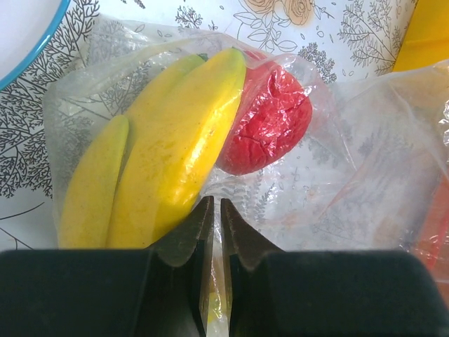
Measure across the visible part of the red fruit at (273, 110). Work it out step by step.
Actual size ≈ 5.6 cm
Edge pixels: (254, 170), (286, 72)
Apparent size = sqrt((286 - 254)^2 + (170 - 72)^2) = 103 px
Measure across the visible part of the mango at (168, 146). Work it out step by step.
Actual size ≈ 3.4 cm
Edge pixels: (139, 132), (211, 167)
Apparent size = sqrt((211 - 139)^2 + (167 - 132)^2) = 80 px
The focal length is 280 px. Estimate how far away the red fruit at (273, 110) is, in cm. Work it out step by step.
Distance from the camera = focal length * actual size / apparent size = 280 * 5.6 / 103 = 15.2 cm
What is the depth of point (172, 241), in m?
0.086
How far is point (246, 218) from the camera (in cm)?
23.4
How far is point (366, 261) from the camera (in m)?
0.033
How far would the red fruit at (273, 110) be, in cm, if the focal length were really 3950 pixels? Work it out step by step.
Distance from the camera = focal length * actual size / apparent size = 3950 * 5.6 / 103 = 214.8 cm
